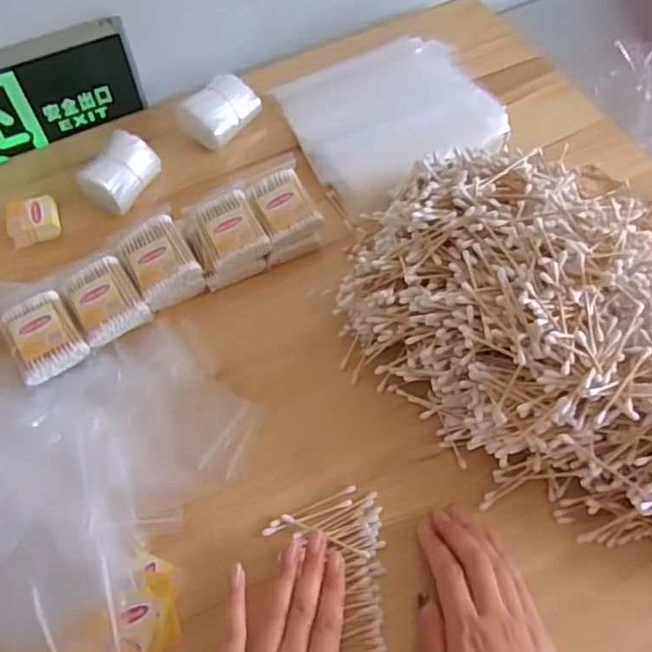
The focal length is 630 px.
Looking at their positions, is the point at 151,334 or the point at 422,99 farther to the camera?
the point at 422,99

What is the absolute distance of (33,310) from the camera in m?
0.539

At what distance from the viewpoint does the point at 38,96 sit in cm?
65.0

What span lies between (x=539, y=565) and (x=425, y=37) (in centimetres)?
59.5

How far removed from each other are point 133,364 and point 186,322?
60 millimetres

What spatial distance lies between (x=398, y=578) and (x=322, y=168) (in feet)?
1.285

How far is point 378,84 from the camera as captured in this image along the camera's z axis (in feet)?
2.309

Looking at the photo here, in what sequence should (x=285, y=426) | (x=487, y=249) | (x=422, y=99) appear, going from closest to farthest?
(x=487, y=249) < (x=285, y=426) < (x=422, y=99)

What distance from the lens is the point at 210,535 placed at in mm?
480

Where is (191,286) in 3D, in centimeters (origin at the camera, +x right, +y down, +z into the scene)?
(-12.2, -3.6, 57.2)

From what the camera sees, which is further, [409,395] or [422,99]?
[422,99]

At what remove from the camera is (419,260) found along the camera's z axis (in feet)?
1.600

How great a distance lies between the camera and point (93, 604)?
446mm

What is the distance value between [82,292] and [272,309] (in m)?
0.166

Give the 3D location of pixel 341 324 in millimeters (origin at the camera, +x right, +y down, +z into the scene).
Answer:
(14, -1, 552)

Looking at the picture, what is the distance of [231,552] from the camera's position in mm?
476

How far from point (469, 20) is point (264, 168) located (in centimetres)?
34.6

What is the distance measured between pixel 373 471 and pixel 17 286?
1.164 ft

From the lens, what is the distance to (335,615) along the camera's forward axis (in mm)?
423

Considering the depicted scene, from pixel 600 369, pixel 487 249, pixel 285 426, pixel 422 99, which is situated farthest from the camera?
pixel 422 99

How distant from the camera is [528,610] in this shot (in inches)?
16.71

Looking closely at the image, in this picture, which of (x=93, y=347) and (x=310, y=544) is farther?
(x=93, y=347)

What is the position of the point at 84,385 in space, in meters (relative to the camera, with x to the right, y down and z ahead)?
(-0.200, 0.049, 0.522)
